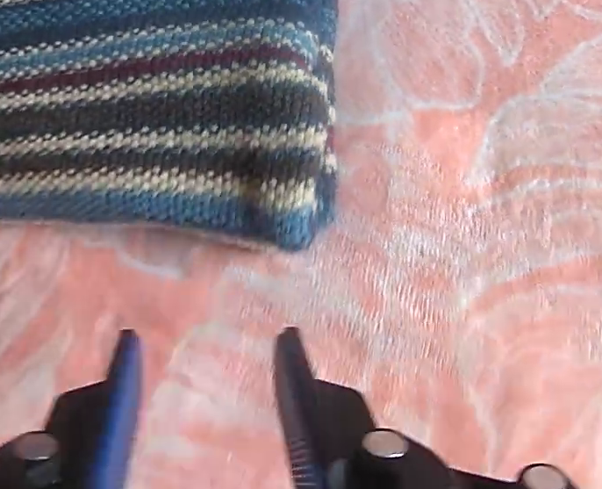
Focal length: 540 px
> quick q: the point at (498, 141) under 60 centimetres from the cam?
Yes
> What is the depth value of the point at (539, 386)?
19.8 centimetres
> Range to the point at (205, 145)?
19.6 centimetres
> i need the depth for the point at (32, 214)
21.5 centimetres
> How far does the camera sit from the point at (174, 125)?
20.0 centimetres
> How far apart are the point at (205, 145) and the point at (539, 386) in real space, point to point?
16.4 centimetres
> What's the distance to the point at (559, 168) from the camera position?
22.4 centimetres
